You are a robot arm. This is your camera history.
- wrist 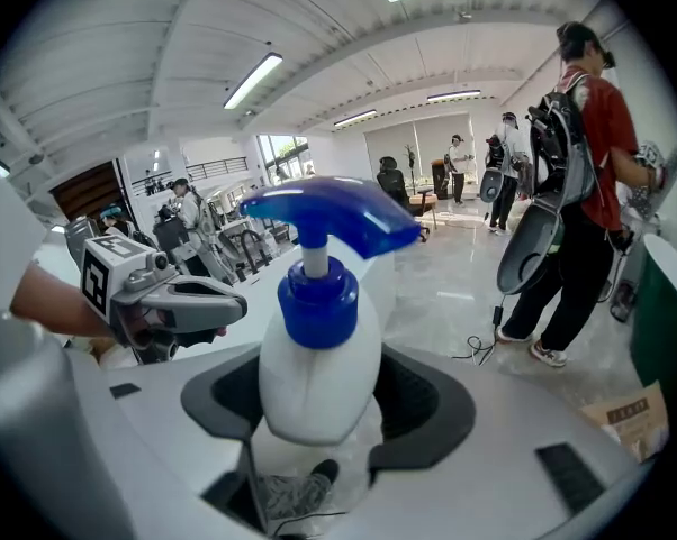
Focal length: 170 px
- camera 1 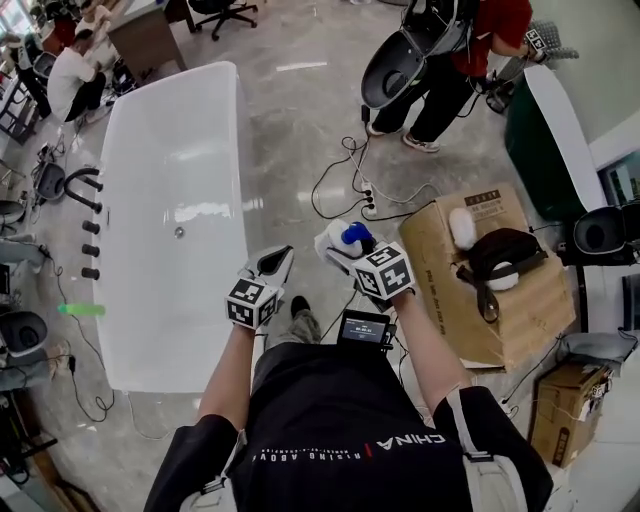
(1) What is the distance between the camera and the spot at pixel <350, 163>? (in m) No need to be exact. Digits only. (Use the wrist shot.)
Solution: 5.4
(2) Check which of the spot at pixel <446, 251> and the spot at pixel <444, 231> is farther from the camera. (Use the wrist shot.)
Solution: spot at pixel <444, 231>
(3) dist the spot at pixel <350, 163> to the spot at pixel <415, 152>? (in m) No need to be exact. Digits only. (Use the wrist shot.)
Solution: 2.2
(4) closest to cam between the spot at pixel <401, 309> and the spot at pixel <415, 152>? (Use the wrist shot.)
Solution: spot at pixel <401, 309>
